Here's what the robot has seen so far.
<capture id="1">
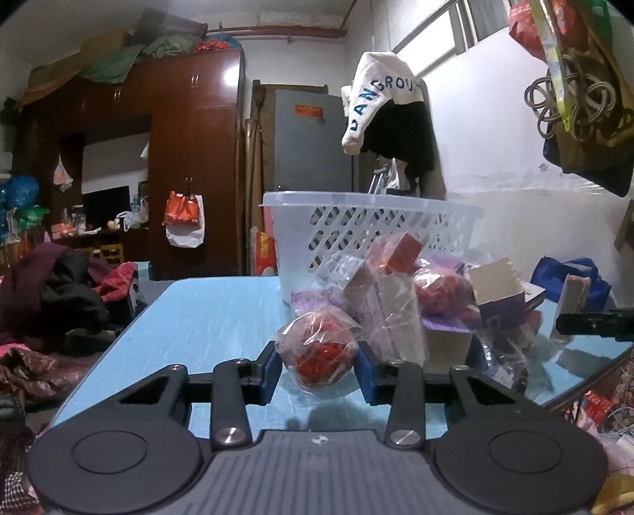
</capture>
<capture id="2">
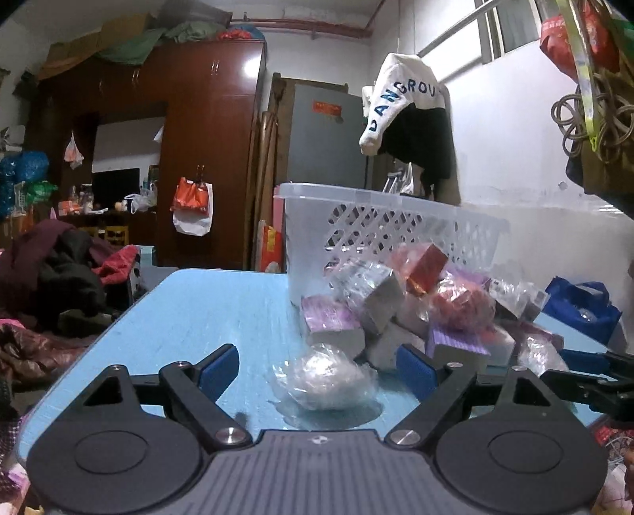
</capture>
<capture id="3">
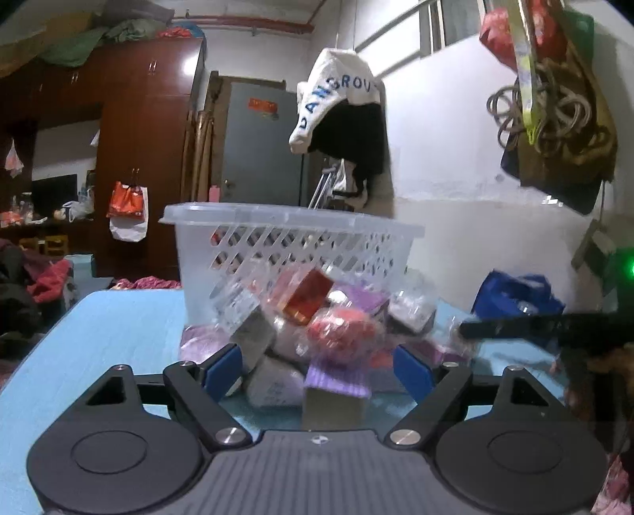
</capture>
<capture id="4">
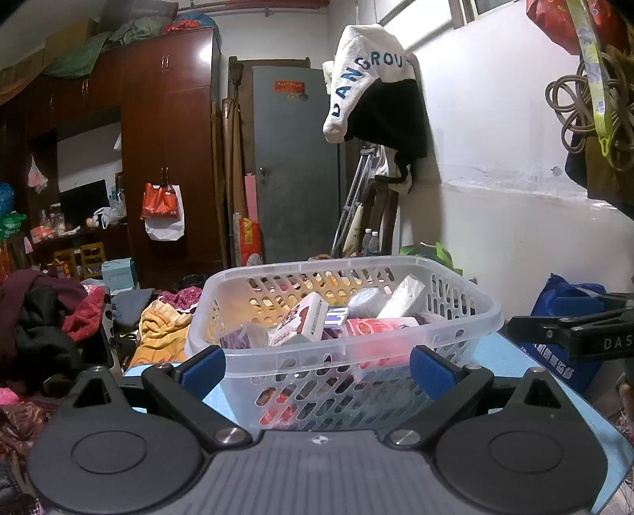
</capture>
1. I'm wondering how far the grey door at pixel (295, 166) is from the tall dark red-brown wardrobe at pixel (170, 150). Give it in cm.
Measured in 3D, the distance from the tall dark red-brown wardrobe at pixel (170, 150) to the grey door at pixel (295, 166) is 110.4 centimeters.
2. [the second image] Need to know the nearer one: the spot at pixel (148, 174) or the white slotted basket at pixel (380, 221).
Looking at the spot at pixel (148, 174) and the white slotted basket at pixel (380, 221), the camera sits closer to the white slotted basket at pixel (380, 221).
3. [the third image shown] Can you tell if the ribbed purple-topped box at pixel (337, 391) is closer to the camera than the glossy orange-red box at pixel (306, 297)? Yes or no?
Yes.
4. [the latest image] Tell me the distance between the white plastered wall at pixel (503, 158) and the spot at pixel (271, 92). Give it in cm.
The vector from the white plastered wall at pixel (503, 158) to the spot at pixel (271, 92) has a length of 215.3 centimeters.
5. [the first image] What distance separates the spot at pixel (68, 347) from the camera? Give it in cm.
The z-distance from the camera to the spot at pixel (68, 347) is 64.4 centimeters.
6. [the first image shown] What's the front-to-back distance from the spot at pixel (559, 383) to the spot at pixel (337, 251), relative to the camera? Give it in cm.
The depth gap between the spot at pixel (559, 383) and the farther spot at pixel (337, 251) is 15.2 centimeters.
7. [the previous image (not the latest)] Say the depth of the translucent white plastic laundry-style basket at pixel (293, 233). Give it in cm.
In camera coordinates, the translucent white plastic laundry-style basket at pixel (293, 233) has a depth of 27.0 centimeters.
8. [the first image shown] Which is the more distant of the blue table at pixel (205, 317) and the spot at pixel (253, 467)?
From the camera's viewpoint, the farther of the blue table at pixel (205, 317) and the spot at pixel (253, 467) is the blue table at pixel (205, 317).
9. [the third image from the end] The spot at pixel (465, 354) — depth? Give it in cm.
From where the picture was taken, the spot at pixel (465, 354) is about 16.2 centimeters away.
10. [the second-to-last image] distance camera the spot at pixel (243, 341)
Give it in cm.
Along the camera's viewing axis, the spot at pixel (243, 341) is 18.6 centimeters out.
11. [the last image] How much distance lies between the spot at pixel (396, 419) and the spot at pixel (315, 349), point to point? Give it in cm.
The actual distance between the spot at pixel (396, 419) and the spot at pixel (315, 349) is close to 15.2 centimeters.
